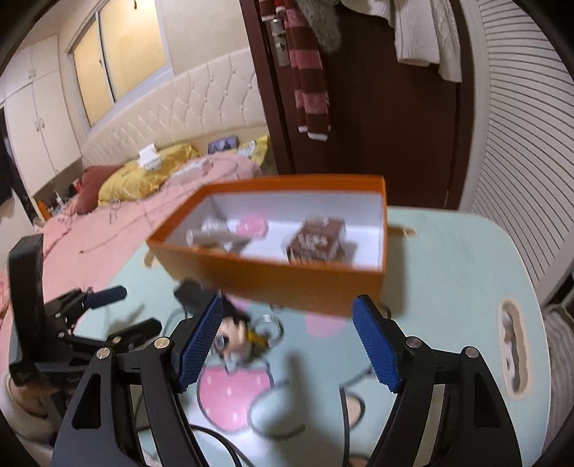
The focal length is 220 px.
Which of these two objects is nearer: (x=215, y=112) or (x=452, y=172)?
(x=452, y=172)

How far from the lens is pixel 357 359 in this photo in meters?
0.15

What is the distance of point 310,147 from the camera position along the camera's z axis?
0.82 metres

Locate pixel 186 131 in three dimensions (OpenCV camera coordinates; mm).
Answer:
(-475, -531, 907)

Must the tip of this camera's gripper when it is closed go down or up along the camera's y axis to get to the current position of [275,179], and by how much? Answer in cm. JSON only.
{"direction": "up", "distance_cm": 11.0}

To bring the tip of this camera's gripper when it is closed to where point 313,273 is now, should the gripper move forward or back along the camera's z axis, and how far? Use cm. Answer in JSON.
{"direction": "forward", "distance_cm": 2.0}

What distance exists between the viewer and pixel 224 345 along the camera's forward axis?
154 mm

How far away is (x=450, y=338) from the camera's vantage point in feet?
0.45

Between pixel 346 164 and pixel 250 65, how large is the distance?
0.55 metres

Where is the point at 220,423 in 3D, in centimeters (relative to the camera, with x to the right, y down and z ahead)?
(-5.1, 14.4, 12.4)

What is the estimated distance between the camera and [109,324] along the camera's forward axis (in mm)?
216

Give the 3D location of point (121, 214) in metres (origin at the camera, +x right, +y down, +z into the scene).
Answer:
(-0.676, -0.110, 0.732)

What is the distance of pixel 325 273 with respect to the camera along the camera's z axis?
14.5cm

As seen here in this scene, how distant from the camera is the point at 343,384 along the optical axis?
0.14 metres

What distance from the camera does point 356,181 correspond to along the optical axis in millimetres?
222

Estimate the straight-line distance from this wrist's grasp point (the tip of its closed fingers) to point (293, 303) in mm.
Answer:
64

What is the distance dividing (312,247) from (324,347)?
8.8 centimetres

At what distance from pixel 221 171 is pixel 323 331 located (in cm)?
65.8

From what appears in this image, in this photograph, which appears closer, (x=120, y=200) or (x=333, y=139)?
(x=333, y=139)

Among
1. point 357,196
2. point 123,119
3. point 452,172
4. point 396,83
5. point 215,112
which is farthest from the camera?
point 123,119

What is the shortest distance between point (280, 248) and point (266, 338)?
115 mm

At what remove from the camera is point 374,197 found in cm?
22.5

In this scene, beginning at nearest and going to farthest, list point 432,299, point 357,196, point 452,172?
point 432,299 → point 357,196 → point 452,172

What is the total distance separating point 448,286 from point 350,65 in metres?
0.74

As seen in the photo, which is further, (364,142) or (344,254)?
(364,142)

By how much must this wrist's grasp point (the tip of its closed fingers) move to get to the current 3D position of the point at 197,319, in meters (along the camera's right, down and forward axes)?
(-0.038, -0.003, -0.045)

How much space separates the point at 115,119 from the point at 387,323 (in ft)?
5.30
